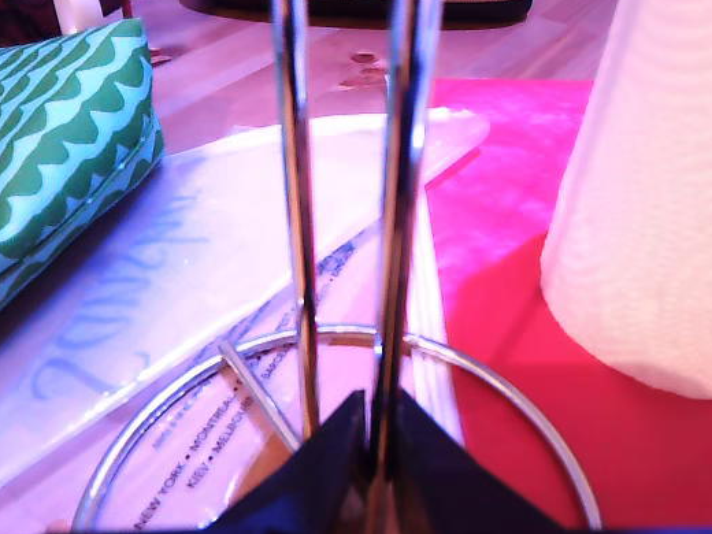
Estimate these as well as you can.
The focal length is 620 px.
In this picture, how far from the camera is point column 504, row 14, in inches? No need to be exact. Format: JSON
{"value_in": 16}

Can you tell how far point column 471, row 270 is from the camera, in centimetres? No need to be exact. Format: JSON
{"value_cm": 24}

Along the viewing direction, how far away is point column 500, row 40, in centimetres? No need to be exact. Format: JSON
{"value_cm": 40}

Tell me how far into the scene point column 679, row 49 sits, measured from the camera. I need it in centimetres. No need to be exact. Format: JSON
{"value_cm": 15}

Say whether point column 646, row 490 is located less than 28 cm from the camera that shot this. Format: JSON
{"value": true}

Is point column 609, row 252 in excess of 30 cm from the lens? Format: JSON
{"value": false}

